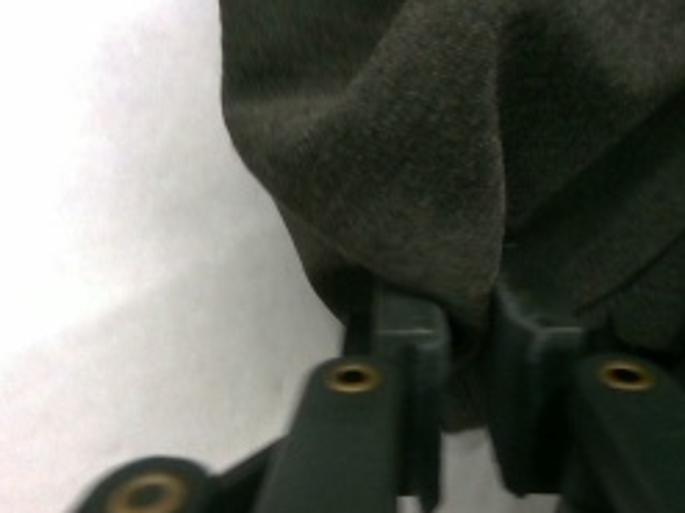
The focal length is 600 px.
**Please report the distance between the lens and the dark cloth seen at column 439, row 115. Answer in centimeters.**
8.0 centimetres

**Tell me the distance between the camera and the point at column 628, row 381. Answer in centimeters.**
6.8 centimetres

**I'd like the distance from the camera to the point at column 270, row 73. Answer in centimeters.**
12.2 centimetres

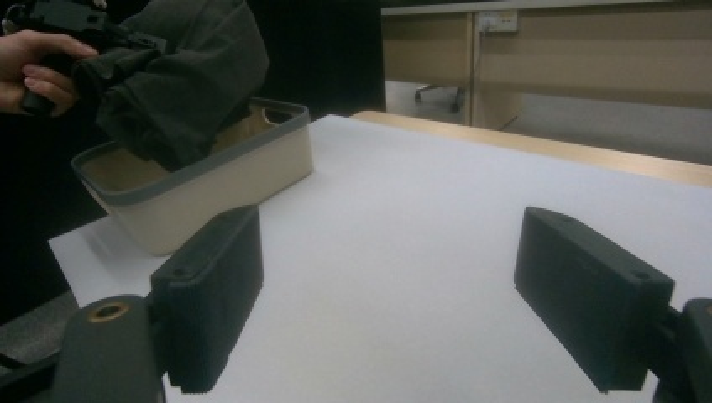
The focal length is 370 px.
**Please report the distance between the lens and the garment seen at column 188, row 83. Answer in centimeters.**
38.2 centimetres

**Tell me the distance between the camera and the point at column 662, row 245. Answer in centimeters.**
31.9 centimetres

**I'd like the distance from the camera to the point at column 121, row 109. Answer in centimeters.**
35.9 centimetres

